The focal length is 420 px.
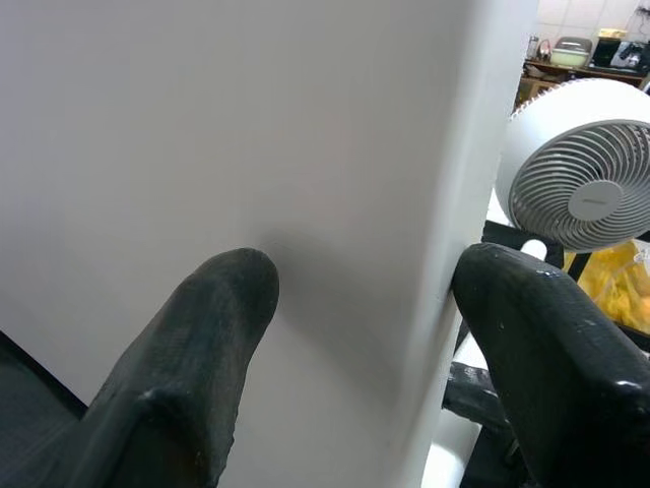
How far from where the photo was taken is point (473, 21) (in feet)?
0.221

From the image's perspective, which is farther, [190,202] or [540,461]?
[190,202]

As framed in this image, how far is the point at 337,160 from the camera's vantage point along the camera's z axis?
88 millimetres

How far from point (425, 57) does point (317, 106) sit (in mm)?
24

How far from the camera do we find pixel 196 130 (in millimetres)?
106

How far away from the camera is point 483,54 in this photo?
0.229ft

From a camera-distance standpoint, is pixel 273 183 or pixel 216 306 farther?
pixel 273 183

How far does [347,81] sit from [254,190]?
36 millimetres

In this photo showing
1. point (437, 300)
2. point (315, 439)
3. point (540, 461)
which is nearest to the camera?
point (540, 461)

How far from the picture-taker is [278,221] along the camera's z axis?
102 millimetres

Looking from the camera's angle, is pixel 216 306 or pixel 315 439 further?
pixel 315 439

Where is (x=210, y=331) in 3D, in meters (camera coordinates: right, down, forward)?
(-0.019, 0.014, 0.065)

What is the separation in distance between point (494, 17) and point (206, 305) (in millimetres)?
68

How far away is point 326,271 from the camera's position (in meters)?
0.100

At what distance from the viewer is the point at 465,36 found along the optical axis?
0.224ft

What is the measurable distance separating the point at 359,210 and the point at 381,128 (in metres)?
0.018

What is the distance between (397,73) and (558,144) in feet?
1.779

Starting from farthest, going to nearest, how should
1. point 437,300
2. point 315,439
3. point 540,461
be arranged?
point 315,439, point 437,300, point 540,461

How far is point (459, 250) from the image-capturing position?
0.092 metres

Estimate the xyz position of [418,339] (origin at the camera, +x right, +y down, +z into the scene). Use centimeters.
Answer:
(2.1, 2.2, 9.5)

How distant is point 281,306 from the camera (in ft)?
0.361

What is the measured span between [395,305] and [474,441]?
247 millimetres

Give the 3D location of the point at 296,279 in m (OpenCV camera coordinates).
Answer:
(-0.008, 0.009, 0.106)
